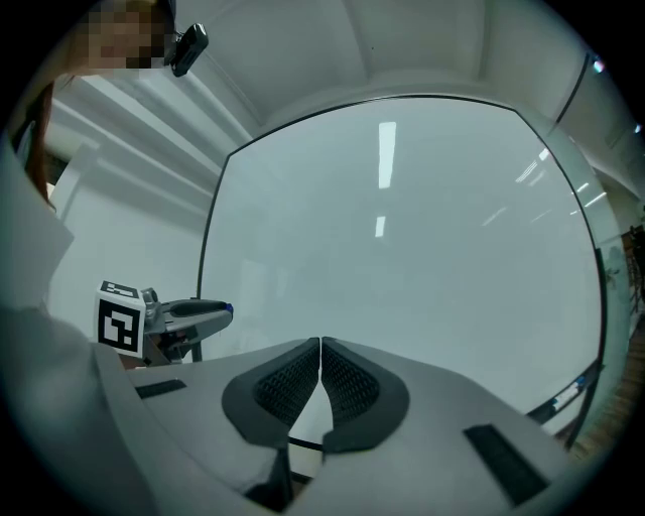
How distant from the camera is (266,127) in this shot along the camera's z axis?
138.4cm

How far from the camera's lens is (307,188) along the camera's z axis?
0.315 meters

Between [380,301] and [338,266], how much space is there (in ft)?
0.293

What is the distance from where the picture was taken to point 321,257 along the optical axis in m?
0.270

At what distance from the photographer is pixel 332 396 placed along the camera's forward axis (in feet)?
0.278

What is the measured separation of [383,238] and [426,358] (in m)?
0.202

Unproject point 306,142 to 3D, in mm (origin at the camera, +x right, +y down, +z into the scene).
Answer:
(-43, -329, 359)

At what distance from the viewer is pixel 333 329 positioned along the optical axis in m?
0.236

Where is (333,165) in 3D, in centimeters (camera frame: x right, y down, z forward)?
(2.4, -21.4, 30.9)

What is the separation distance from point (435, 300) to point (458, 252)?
87 mm

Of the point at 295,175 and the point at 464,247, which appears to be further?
the point at 295,175

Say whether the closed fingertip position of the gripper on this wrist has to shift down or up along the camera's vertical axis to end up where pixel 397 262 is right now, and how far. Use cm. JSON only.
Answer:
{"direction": "up", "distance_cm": 5.1}

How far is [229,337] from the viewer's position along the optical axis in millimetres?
302

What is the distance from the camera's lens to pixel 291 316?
26.4cm

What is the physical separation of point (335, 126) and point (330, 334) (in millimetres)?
507

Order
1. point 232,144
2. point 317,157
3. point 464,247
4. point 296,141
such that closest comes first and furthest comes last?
point 464,247
point 317,157
point 296,141
point 232,144

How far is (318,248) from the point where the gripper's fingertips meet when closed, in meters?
0.185

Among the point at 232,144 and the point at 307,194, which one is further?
the point at 232,144

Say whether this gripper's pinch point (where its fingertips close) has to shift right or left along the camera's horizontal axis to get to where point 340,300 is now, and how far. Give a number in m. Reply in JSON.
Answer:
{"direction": "right", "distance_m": 0.036}

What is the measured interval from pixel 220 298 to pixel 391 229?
0.411 metres

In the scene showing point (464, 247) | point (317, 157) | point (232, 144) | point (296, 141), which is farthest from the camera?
point (232, 144)

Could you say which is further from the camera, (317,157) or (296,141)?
(296,141)

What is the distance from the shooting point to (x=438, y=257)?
206mm

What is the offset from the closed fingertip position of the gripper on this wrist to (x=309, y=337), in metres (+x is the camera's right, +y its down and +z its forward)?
(-0.015, 0.077, 0.139)

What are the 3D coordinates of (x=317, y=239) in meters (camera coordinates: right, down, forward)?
(-0.008, -0.040, 0.280)

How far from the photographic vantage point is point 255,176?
1.287 feet

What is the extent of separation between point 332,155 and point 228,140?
0.806 m
